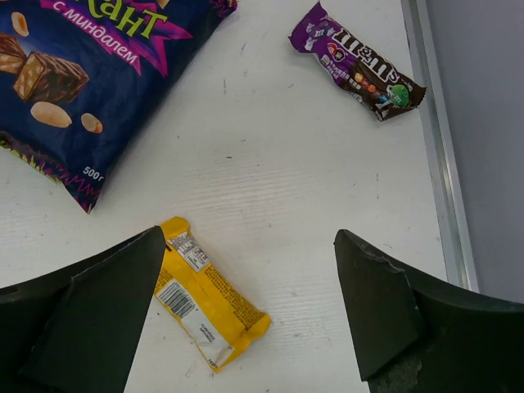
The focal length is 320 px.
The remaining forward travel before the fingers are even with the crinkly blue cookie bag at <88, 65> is 15 centimetres.
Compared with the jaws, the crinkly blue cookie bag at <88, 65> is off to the left.
